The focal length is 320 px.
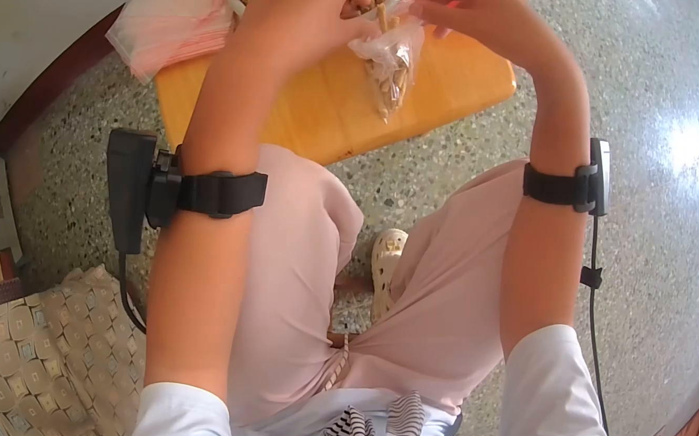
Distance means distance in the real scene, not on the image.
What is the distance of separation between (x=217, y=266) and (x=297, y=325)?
0.116 m

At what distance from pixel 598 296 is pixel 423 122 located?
1006mm

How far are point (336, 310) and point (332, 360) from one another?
0.429 meters

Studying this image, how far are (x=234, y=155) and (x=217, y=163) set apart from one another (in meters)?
0.012

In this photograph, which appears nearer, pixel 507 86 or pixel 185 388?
pixel 185 388

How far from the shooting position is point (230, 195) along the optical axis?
178 mm

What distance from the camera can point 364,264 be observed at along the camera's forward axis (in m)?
0.794

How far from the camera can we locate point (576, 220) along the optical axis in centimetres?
20.1

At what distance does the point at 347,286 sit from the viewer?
0.792 m

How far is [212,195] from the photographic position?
0.557ft

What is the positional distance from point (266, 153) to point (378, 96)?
157 millimetres

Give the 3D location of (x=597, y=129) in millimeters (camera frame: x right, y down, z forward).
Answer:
(780, -300, 766)

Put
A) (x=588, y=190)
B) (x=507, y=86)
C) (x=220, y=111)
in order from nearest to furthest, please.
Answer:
(x=220, y=111), (x=588, y=190), (x=507, y=86)

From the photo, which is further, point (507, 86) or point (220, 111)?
point (507, 86)

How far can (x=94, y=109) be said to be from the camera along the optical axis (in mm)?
705

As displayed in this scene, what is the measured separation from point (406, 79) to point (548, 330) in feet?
0.901

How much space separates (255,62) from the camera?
6.61 inches

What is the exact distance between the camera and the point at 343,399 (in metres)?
0.328

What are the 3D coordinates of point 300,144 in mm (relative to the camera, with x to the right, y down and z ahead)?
(-52, -80, 338)

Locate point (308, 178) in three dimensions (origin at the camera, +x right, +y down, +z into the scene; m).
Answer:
(-0.032, -0.032, 0.251)

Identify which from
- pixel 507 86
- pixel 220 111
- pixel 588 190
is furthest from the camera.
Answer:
pixel 507 86

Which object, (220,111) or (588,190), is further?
(588,190)

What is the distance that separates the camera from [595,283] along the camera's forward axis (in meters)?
0.241
